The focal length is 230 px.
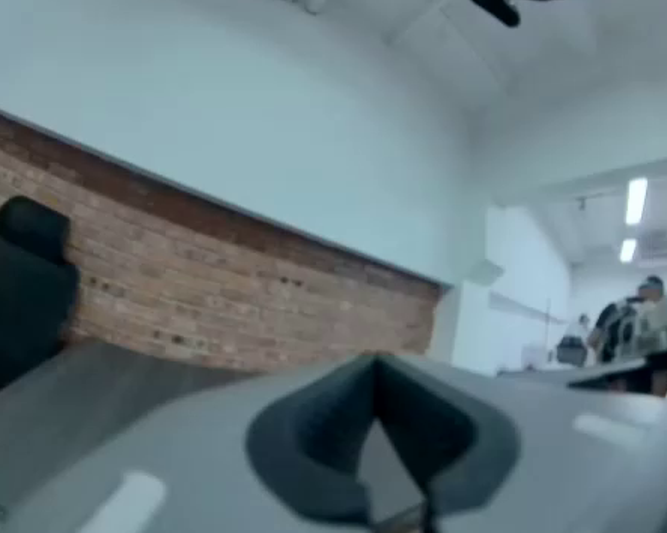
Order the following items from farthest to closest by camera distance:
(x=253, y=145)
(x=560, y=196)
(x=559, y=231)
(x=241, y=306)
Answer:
(x=559, y=231), (x=560, y=196), (x=241, y=306), (x=253, y=145)

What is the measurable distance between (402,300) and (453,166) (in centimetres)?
112.2

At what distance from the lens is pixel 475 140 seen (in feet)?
5.28

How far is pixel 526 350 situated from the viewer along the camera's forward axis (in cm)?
182.3

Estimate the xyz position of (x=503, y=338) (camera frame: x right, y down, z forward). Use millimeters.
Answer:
(1805, 832, 2005)

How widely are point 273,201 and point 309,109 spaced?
1.690 feet

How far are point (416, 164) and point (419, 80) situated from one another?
0.84m

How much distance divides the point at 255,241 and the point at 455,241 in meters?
1.30

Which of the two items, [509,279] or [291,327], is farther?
[509,279]

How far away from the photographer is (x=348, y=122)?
1.06 m

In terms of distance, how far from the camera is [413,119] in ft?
4.26

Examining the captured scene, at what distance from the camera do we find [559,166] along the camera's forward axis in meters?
0.94

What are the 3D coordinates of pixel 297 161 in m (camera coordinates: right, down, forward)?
(-0.170, -0.458, 0.943)

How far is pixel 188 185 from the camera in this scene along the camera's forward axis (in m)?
0.76

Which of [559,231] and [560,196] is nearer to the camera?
[560,196]

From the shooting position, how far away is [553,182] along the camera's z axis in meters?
0.98

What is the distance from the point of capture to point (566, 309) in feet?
11.09

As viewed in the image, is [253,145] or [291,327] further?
[291,327]

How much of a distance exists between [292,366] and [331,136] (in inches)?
44.74

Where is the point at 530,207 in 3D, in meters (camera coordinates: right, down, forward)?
(2.756, -0.799, 2.383)

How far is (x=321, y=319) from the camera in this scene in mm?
1135

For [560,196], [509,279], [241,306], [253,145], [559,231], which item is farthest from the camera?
[559,231]

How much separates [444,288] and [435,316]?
0.22 m
